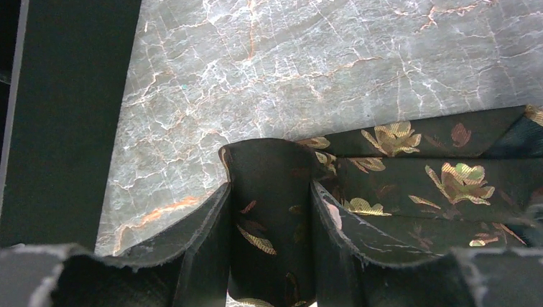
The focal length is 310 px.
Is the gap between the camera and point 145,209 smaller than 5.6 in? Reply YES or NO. NO
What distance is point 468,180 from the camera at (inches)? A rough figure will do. About 6 in
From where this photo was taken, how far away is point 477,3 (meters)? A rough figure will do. About 0.16 m
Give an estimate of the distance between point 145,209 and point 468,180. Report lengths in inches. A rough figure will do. About 9 in
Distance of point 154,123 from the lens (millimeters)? About 233 mm
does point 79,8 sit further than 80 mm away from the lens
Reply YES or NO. YES
